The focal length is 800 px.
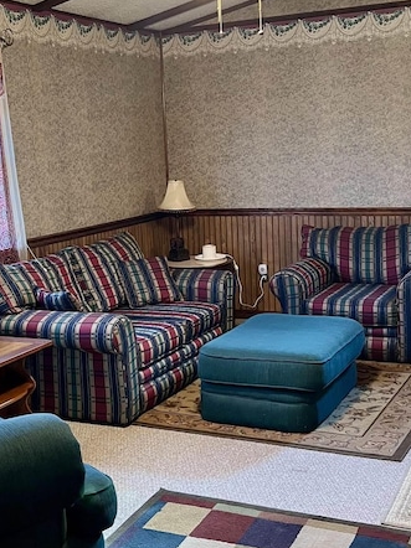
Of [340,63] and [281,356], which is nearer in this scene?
[281,356]

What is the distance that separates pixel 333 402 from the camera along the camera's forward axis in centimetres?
428

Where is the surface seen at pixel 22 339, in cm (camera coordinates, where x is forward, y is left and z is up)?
(423, 97, -35)

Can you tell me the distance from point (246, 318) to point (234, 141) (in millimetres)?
1455

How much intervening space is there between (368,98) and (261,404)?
2.93 meters

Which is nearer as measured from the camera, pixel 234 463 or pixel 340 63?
pixel 234 463

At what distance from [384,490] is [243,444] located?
79 cm

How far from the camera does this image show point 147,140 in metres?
6.43

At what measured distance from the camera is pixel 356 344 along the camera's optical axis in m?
4.52

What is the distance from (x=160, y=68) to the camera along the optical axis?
6.63 meters

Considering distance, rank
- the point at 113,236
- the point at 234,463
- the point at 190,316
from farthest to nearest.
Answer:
the point at 113,236, the point at 190,316, the point at 234,463

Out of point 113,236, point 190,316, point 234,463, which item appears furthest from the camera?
point 113,236

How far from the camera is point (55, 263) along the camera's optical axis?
4881mm

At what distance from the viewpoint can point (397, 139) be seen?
6.01 m

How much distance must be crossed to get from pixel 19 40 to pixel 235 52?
2087mm

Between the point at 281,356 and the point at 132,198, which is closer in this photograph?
the point at 281,356

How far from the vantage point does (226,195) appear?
6625mm

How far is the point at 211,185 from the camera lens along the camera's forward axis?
6.66m

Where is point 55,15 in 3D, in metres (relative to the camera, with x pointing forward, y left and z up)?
(5.20, 1.00, 1.73)

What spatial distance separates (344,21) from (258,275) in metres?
2.12

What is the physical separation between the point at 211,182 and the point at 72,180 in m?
1.55

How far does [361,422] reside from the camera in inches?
164

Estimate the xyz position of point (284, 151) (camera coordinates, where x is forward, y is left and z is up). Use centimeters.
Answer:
(636, -63, 98)
